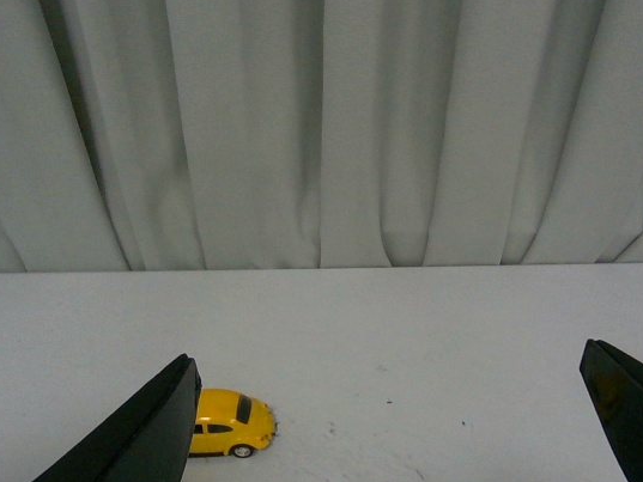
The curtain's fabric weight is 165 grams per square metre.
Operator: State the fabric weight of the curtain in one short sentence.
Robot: The curtain's fabric weight is 165 grams per square metre.
Operator: Tell me: the surface at [485, 87] or the surface at [283, 249], which is nearer the camera? Tell me briefly.
Robot: That's the surface at [485, 87].
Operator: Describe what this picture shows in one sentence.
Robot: A small yellow toy car sits on a white surface in front of a pale grey curtain, with two dark gripper fingers at the edges of the view.
Operator: What is the distance between the camera and the beetle located at [232, 422] in m? Tell me briefly.
Robot: About 0.350 meters from the camera.
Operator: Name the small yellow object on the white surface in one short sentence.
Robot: It is a toy car.
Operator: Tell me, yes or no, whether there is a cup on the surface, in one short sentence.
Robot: No, there is no cup on the surface.
